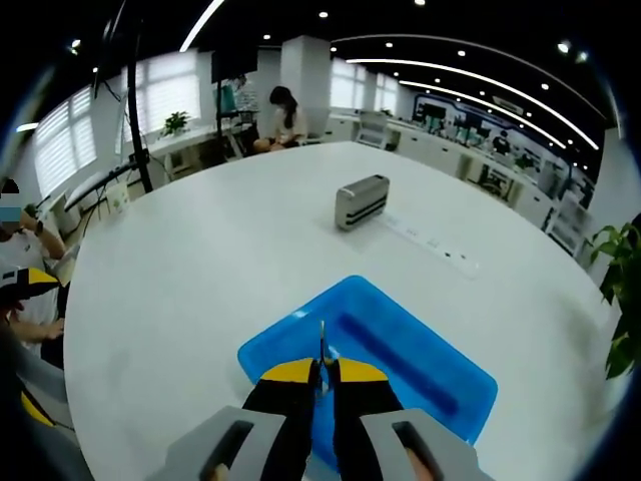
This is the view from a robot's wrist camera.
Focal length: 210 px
Pixel x=456, y=223 — depth? Tell me briefly. Answer: The depth at pixel x=456, y=223 is 14.9 in.
Pixel x=490, y=363 — depth? Tell me briefly. Answer: The depth at pixel x=490, y=363 is 6.2 in.
Pixel x=233, y=373 — depth? Tell me briefly. Answer: The depth at pixel x=233, y=373 is 6.1 in.
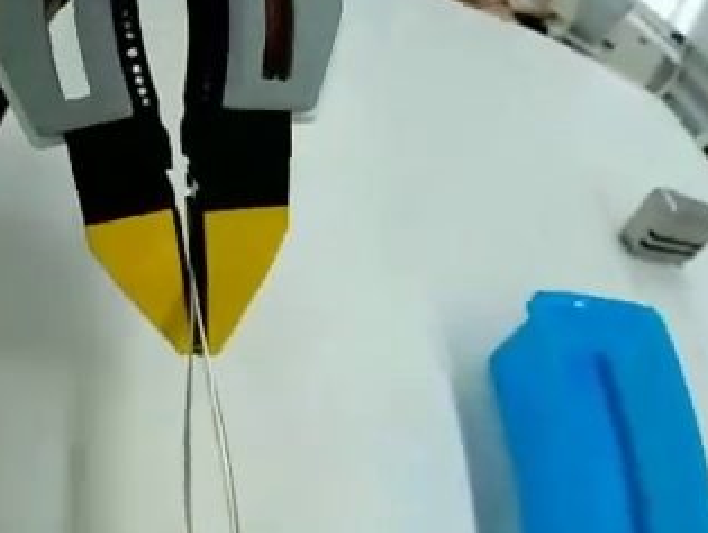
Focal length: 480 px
Pixel x=425, y=19 — depth? Tell me briefly. Answer: The depth at pixel x=425, y=19 is 22.5 in.
Pixel x=34, y=446 — depth? Tell me briefly. Answer: The depth at pixel x=34, y=446 is 5.7 in.
Pixel x=556, y=208 — depth? Tell me briefly. Answer: The depth at pixel x=556, y=208 is 14.6 in.
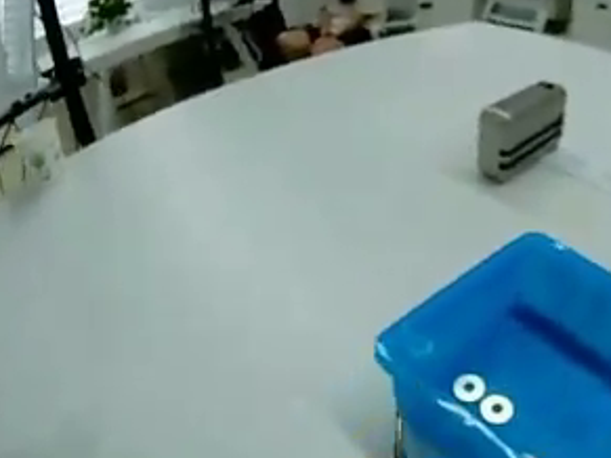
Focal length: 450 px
Pixel x=538, y=167 — depth? Tell me briefly. Answer: The depth at pixel x=538, y=167 is 14.6 in.
Pixel x=597, y=223 — depth? Tell me briefly. Answer: The depth at pixel x=597, y=223 is 11.5 in.
Pixel x=609, y=179 — depth? Tell me briefly. Answer: The depth at pixel x=609, y=179 is 13.3 in.
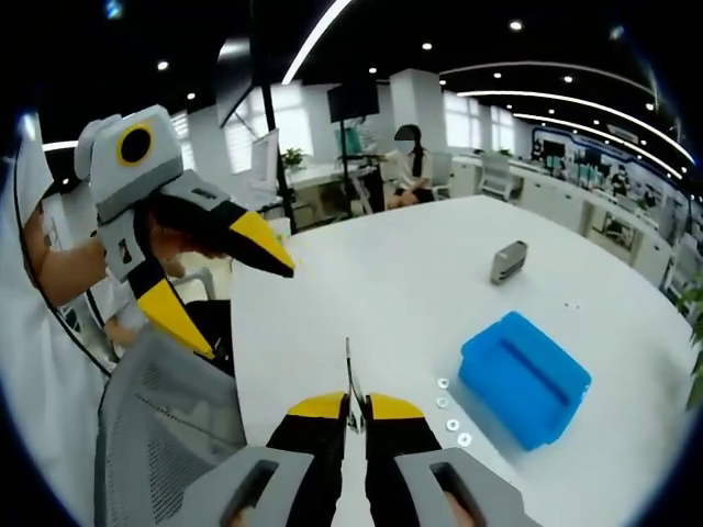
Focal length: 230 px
Pixel x=219, y=338 — depth? Tell me briefly. Answer: The depth at pixel x=219, y=338 is 26.1 in.
Pixel x=352, y=477 — depth? Tell me briefly. Answer: The depth at pixel x=352, y=477 is 6.9 in.
Pixel x=527, y=138 — depth? Tell me briefly. Answer: The depth at pixel x=527, y=138 is 177.5 in.
